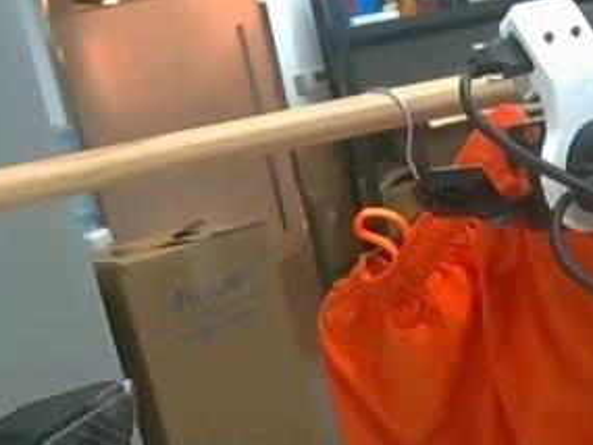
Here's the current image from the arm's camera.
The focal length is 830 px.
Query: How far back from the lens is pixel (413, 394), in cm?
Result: 59.0 centimetres.
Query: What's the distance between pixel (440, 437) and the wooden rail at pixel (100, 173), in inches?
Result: 12.1 inches or so.
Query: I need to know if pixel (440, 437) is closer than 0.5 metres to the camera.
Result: No.
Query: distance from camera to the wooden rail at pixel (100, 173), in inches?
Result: It's roughly 21.9 inches from the lens.
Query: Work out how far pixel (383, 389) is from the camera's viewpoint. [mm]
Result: Maybe 601 millimetres.
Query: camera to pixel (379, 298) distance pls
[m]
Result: Somewhere near 0.586 metres.
